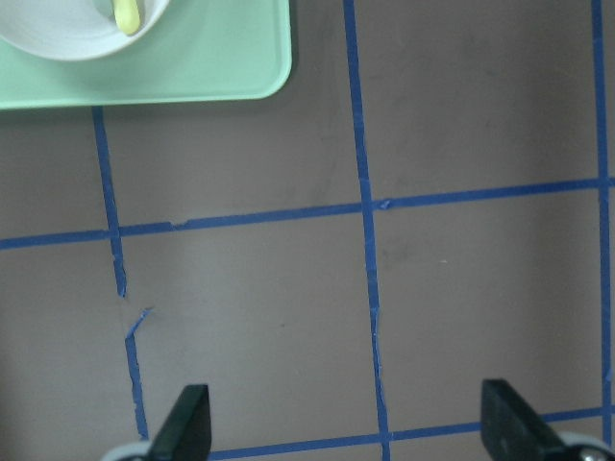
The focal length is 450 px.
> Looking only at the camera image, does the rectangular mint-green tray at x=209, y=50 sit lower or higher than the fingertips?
Higher
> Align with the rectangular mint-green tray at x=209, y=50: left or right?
Left
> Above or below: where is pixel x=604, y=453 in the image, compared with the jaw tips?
Below
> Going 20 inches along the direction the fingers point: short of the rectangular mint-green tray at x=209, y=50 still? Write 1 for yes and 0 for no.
0
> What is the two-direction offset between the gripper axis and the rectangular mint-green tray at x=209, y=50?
Left 4.2 inches, up 7.8 inches
